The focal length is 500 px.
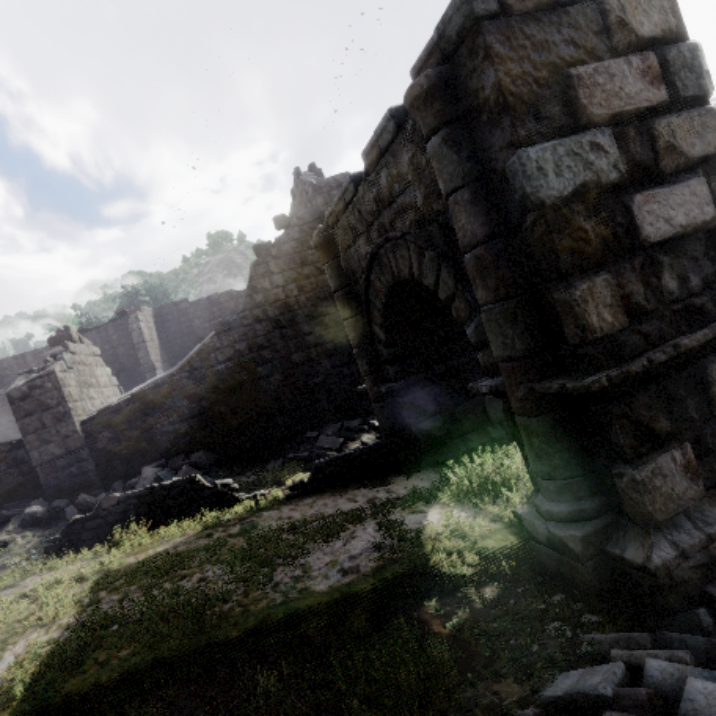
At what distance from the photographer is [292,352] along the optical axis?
1547 cm

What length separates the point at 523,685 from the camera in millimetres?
4215

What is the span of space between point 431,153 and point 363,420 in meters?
9.86

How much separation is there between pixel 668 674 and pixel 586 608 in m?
1.23

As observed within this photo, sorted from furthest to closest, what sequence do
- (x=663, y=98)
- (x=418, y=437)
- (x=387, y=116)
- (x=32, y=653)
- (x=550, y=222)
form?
(x=418, y=437)
(x=387, y=116)
(x=32, y=653)
(x=663, y=98)
(x=550, y=222)

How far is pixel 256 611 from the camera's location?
5.57m

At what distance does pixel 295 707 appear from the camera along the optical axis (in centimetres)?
444

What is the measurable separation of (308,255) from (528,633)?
12.7m

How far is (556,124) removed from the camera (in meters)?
4.72

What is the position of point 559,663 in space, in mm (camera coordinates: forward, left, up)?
(4384, -1788, -2698)

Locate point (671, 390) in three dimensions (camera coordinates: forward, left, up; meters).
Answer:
(4.89, -3.11, -0.32)

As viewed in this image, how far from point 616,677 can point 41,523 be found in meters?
13.3

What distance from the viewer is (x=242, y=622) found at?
5.42 metres

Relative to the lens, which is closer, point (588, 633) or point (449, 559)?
point (588, 633)

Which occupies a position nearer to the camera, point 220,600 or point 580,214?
point 580,214

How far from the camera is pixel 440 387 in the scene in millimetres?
10328

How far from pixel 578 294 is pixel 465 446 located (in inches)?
241

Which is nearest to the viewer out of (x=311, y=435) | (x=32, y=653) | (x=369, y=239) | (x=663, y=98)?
(x=663, y=98)

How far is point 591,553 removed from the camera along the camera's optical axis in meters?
5.06

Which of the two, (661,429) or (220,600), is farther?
(220,600)

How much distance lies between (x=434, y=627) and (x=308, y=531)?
2.43 metres

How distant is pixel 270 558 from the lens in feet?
22.4

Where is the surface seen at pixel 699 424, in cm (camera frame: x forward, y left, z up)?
(495, -344, -67)
